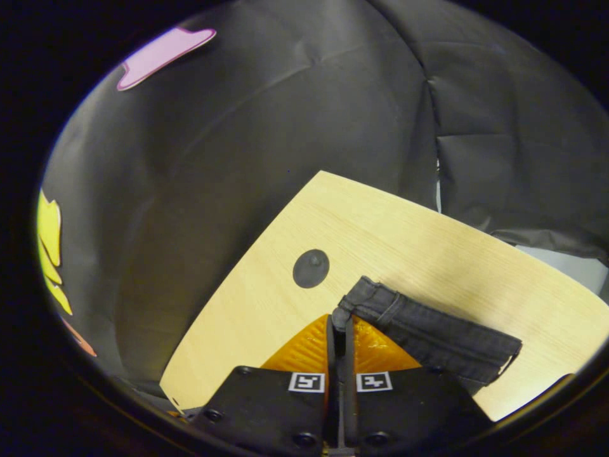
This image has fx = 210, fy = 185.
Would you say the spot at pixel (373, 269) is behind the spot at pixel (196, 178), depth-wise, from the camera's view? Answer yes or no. No
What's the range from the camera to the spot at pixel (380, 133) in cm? I'd say 35.5 cm.
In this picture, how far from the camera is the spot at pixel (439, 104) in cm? Depth: 35.4 cm.
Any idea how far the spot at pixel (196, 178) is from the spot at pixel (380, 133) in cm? Straight line: 35.5 cm.
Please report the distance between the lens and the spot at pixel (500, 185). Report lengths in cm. I'd say 43.7 cm.
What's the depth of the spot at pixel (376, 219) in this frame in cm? 22.6 cm.
